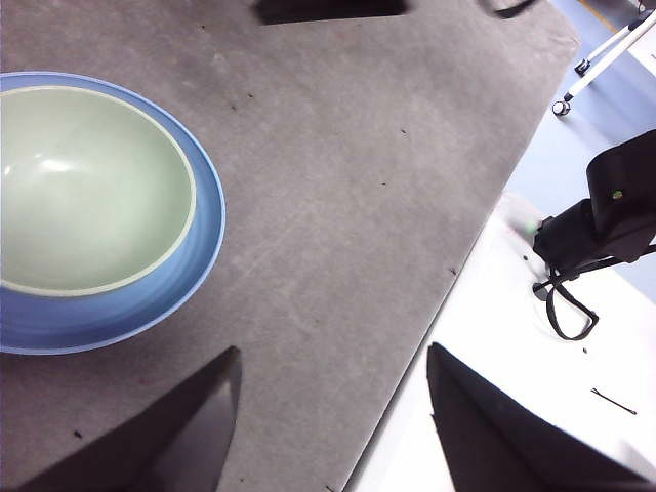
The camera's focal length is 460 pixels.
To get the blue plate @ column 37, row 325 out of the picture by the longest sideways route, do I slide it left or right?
right

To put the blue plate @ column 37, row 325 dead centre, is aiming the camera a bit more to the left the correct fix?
yes

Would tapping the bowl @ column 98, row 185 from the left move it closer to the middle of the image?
yes

